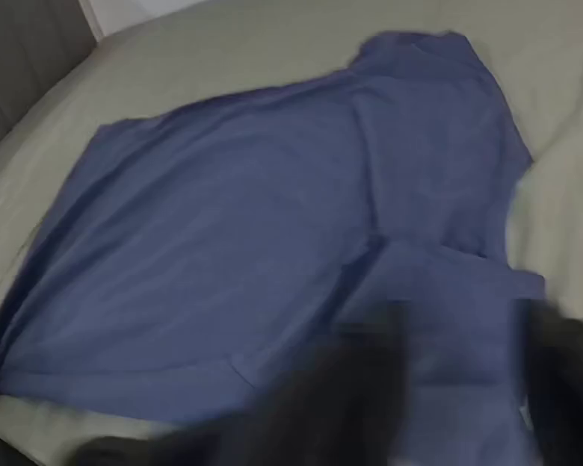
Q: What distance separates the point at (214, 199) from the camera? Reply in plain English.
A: 18.9 inches from the camera.
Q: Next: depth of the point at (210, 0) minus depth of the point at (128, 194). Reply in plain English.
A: The point at (210, 0) sits 24.2 inches further back.
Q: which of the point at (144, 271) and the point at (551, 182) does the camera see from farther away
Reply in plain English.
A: Probably the point at (144, 271).
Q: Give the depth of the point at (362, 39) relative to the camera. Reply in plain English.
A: 24.9 inches or so.
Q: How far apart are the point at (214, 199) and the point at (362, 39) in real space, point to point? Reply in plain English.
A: It comes to 14.6 inches.
